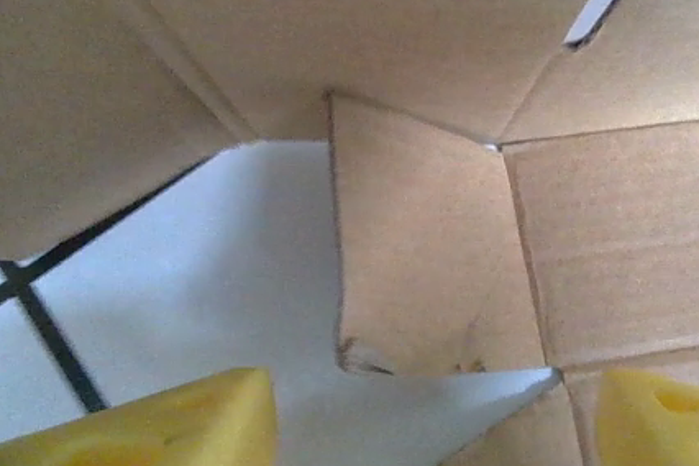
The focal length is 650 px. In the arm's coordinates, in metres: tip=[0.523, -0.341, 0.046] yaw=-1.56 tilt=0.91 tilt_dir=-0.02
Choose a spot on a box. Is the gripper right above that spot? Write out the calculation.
Box: at (563, 210)
Spot straight below the gripper: (426, 417)
Gap right in the picture ≈ 0.026 m
Gap up in the picture ≈ 0.038 m
Picture right, in the arm's axes = (cos(yaw), sin(yaw)) = (cos(-1.56), sin(-1.56)) = (0.011, -1.000)
Picture up, in the arm's axes = (-sin(yaw), cos(yaw)) = (1.000, 0.011)
Move = gap right × picture right + gap up × picture up = 0.026 × (0.011, -1.000) + 0.038 × (1.000, 0.011) = (0.038, -0.026) m
Target = tip + move = (0.523, -0.341) + (0.038, -0.026) = (0.561, -0.367) m
Distance to move = √(0.038² + (-0.026)²) = 0.046 m
Lined up (within 0.02 m)? 0.046 ≥ 0.02, so no
